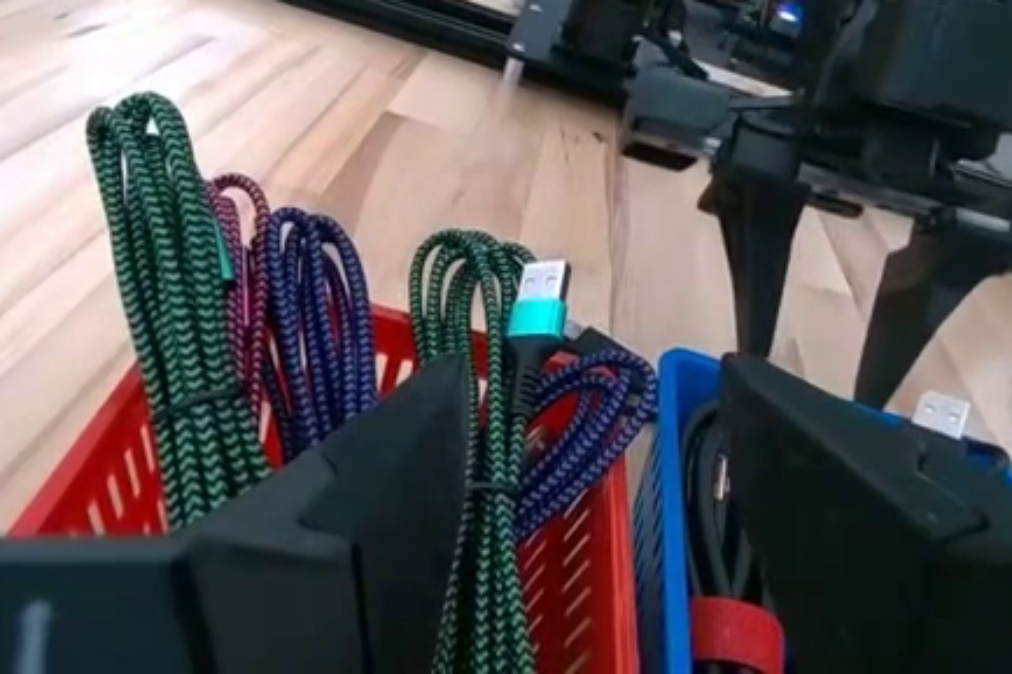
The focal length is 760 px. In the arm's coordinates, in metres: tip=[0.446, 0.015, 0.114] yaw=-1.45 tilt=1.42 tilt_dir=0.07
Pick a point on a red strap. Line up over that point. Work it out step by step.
Red strap: pixel (735, 628)
Going straight down, the gripper lands at: (491, 642)
Gap right in the picture: about 0.056 m
Gap up in the picture: about 0.017 m
Picture right, in the arm's axes = (cos(yaw), sin(yaw)) = (cos(-1.45), sin(-1.45)) = (0.121, -0.993)
Picture up, in the arm's axes = (-sin(yaw), cos(yaw)) = (0.993, 0.121)
Move = gap right * picture right + gap up * picture up = 0.056 * (0.121, -0.993) + 0.017 * (0.993, 0.121) = (0.024, -0.054) m
Target = tip + move = (0.446, 0.015) + (0.024, -0.054) = (0.470, -0.039) m
Length of the move = sqrt(0.024^2 + (-0.054)^2) = 0.059 m
Already lined up (within 0.02 m)? 0.059 >= 0.02, so no
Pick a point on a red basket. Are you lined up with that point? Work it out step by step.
Red basket: pixel (96, 497)
Going straight down, the gripper lands at: (491, 642)
Gap right in the picture: about -0.080 m
Gap up in the picture: about 0.020 m
Picture right, in the arm's axes = (cos(yaw), sin(yaw)) = (cos(-1.45), sin(-1.45)) = (0.121, -0.993)
Picture up, in the arm's axes = (-sin(yaw), cos(yaw)) = (0.993, 0.121)
Move = gap right * picture right + gap up * picture up = -0.080 * (0.121, -0.993) + 0.020 * (0.993, 0.121) = (0.010, 0.082) m
Target = tip + move = (0.446, 0.015) + (0.010, 0.082) = (0.456, 0.097) m
Length of the move = sqrt(0.010^2 + 0.082^2) = 0.083 m
Lined up (within 0.02 m)? 0.083 >= 0.02, so no
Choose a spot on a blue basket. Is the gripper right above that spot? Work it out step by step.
Blue basket: pixel (689, 369)
Going straight down, the gripper lands at: (491, 642)
Gap right in the picture: about 0.052 m
Gap up in the picture: about 0.091 m
Picture right, in the arm's axes = (cos(yaw), sin(yaw)) = (cos(-1.45), sin(-1.45)) = (0.121, -0.993)
Picture up, in the arm's axes = (-sin(yaw), cos(yaw)) = (0.993, 0.121)
Move = gap right * picture right + gap up * picture up = 0.052 * (0.121, -0.993) + 0.091 * (0.993, 0.121) = (0.097, -0.041) m
Target = tip + move = (0.446, 0.015) + (0.097, -0.041) = (0.543, -0.026) m
Length of the move = sqrt(0.097^2 + (-0.041)^2) = 0.105 m
Lined up (within 0.02 m)? 0.105 >= 0.02, so no
